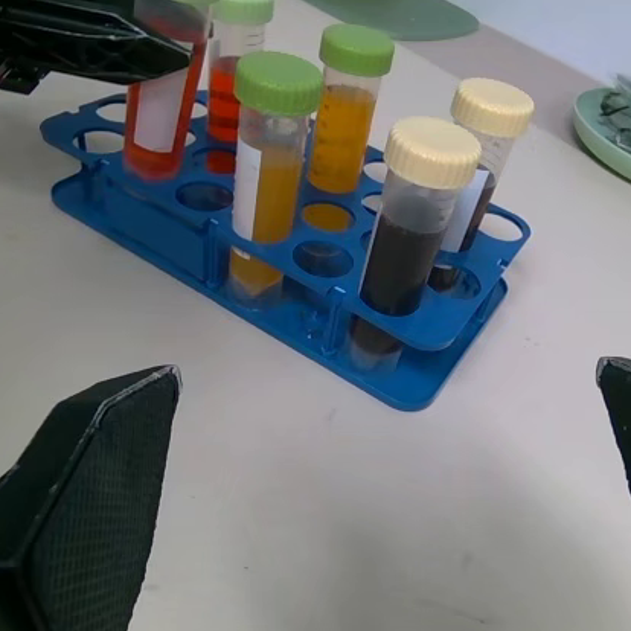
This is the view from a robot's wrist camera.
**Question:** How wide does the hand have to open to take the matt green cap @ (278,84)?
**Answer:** The matt green cap @ (278,84): about 3.4 centimetres.

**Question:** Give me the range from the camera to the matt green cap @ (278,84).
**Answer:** About 23.4 centimetres from the camera.

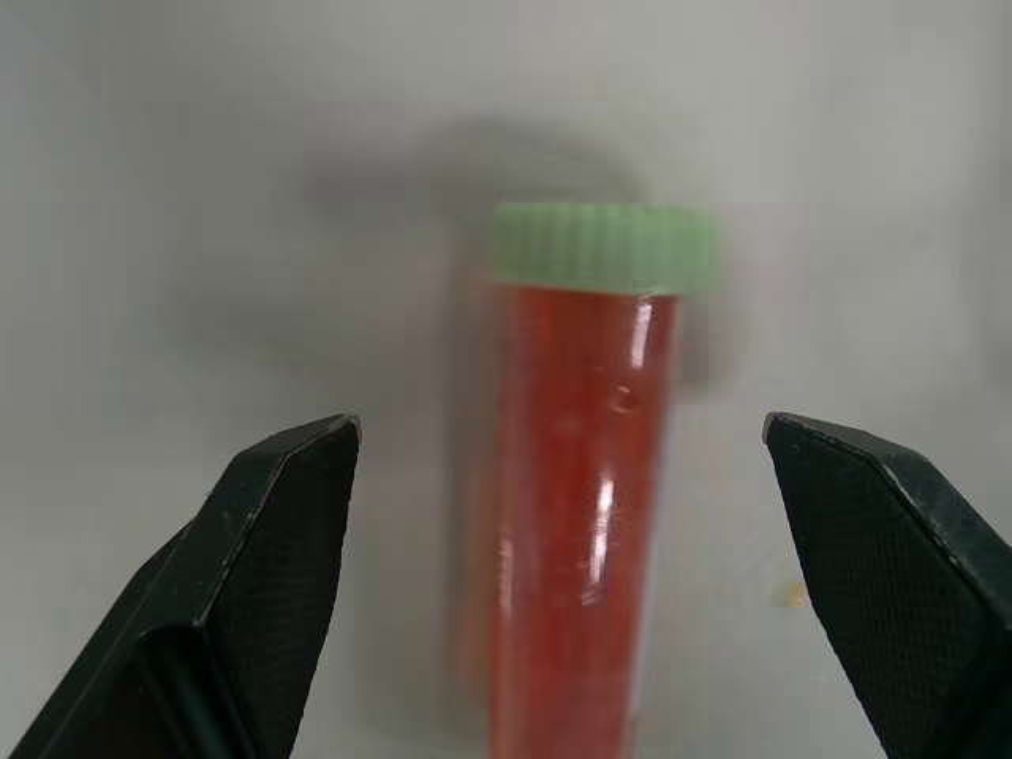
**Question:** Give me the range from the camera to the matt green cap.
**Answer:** About 9.0 centimetres from the camera.

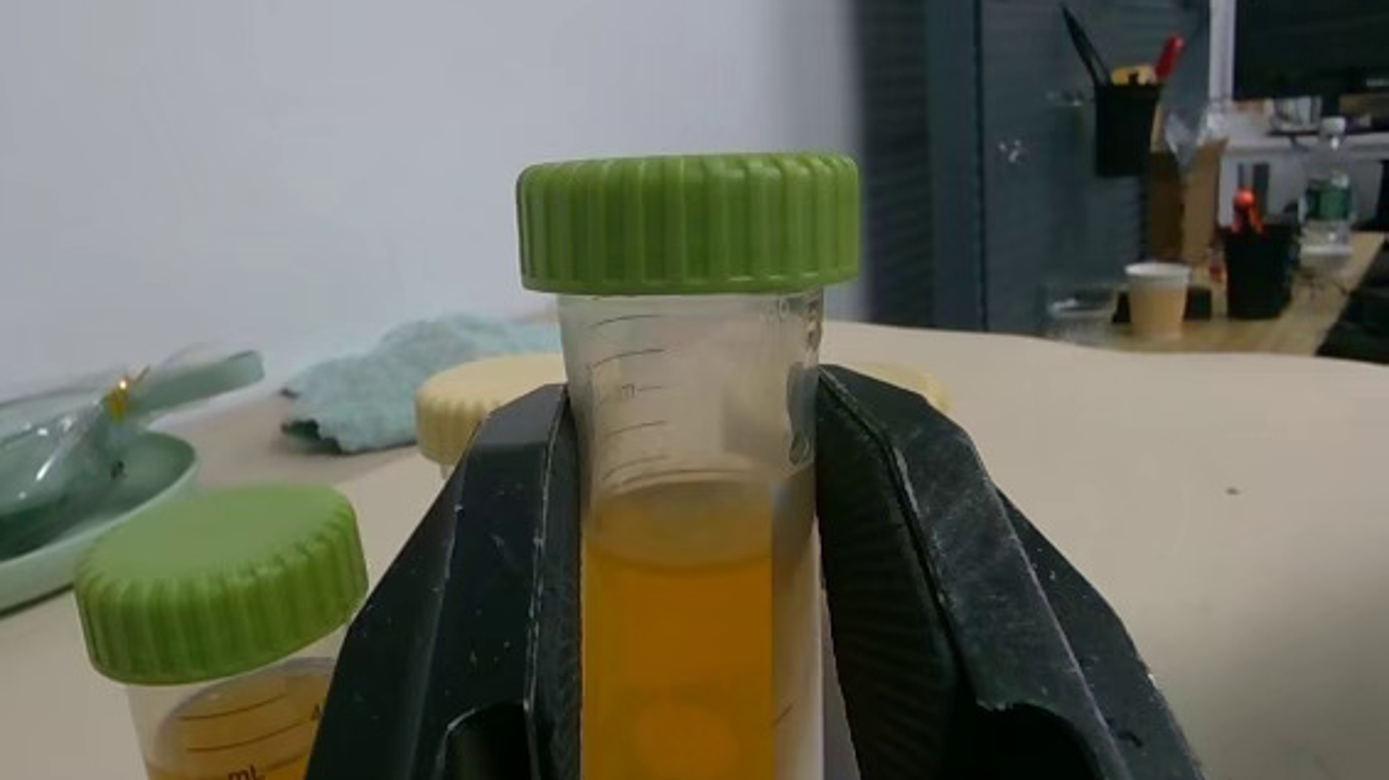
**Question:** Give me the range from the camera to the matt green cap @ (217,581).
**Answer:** About 11.0 centimetres from the camera.

